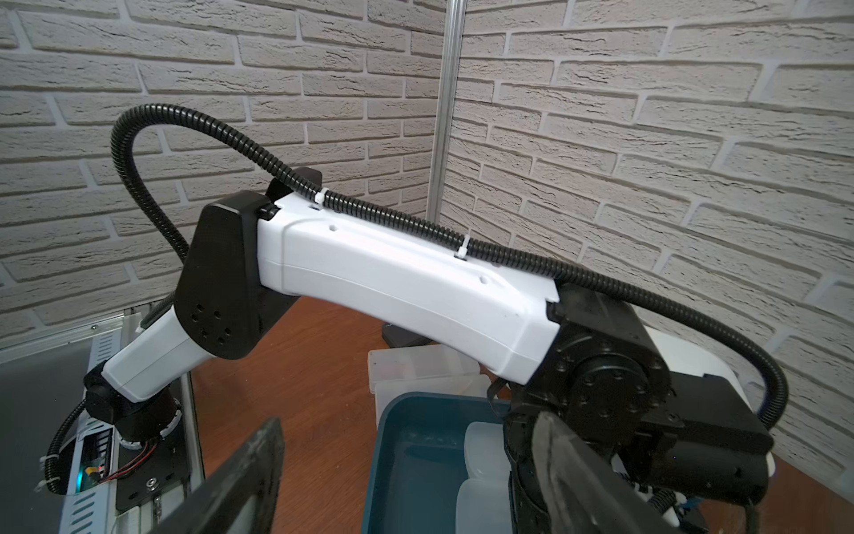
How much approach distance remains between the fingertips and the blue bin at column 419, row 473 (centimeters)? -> 17.6
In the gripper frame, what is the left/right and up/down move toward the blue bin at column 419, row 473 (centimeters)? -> 0.8 right and 32.3 down
